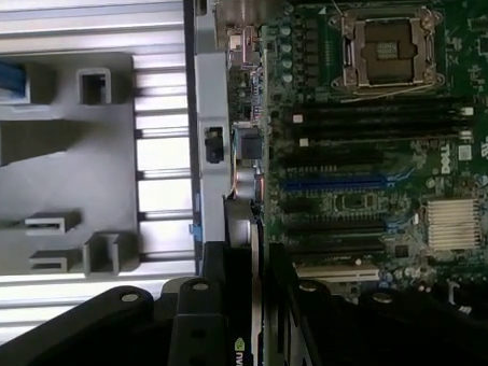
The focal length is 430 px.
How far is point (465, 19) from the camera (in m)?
0.377
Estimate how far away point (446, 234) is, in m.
0.376
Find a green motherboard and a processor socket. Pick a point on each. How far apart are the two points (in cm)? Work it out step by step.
Green motherboard: pixel (402, 78), depth ≈ 37.6 cm
Processor socket: pixel (388, 42), depth ≈ 37.6 cm
Difference in the image plane ≈ 3.4 cm
Depth difference = 37.6 − 37.6 = 0.0 cm
Distance = √(difference in the image plane² + depth difference²) = √(3.4² + 0.0²) = 3.4 cm
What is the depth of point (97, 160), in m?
0.398
